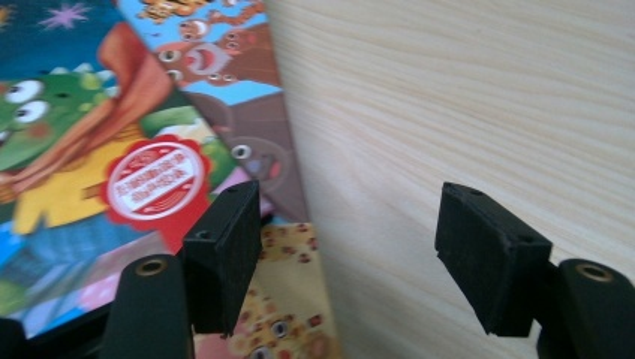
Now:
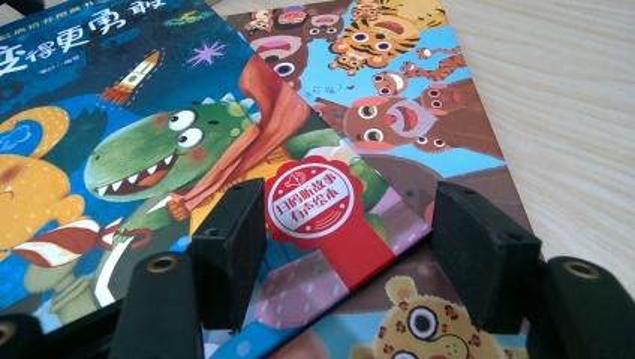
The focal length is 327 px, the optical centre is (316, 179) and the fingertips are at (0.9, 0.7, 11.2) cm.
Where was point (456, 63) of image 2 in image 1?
[255, 10]
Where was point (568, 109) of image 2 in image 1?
[362, 51]
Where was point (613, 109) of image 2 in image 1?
[394, 49]
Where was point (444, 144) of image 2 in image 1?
[232, 78]
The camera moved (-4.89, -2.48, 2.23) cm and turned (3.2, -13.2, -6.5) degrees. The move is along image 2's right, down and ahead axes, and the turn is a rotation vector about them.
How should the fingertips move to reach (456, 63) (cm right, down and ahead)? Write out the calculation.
Same point in image 1: (255, 10)
Lens distortion: small
Corrected for the turn = (255, 10) rotated by (-3.2, 13.2, 6.5) degrees = (349, 33)
Shift in x = 349 - 456 = -107 px
Pixels from centre = 349 - 316 = 33 px
Depth = (focal length * move right - pixels from centre * move ahead) / shift = (327 * (-4.89) - 33 * 2.23) / (-107) = (-1599.03 - 73.59) / (-107) = -1672.62 / (-107) = 15.6 cm
Right of the camera = (x - centre x) * depth / focal length = (456 - 316) * 15.6 / 327 = 6.7 cm
Down from the camera = (y - centre y) * depth / focal length = (63 - 179) * 15.6 / 327 = -5.5 cm
From the fingertips = (right, down, depth) - fingertips = (6.7, -5.5, 15.6) - (0.9, 0.7, 11.2) = (5.8, -6.2, 4.4) cm
Between the fingers? no
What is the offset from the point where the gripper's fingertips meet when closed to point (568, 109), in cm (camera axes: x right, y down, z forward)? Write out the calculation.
Same point in image 1: (362, 51)
Lens distortion: small
Corrected for the turn = (362, 51) rotated by (-3.2, 13.2, 6.5) degrees = (455, 75)
Shift in x = 455 - 568 = -113 px
Pixels from centre = 455 - 316 = 139 px
Depth = (focal length * move right - pixels from centre * move ahead) / shift = (327 * (-4.89) - 139 * 2.23) / (-113) = (-1599.03 - 309.97) / (-113) = -1909 / (-113) = 16.9 cm
Right of the camera ~ 13.2 cm
Down from the camera ~ -3.6 cm
From the fingertips = (right, down, depth) - fingertips = (13.2, -3.6, 16.9) - (0.9, 0.7, 11.2) = (12.3, -4.3, 5.7) cm
Between the fingers? no
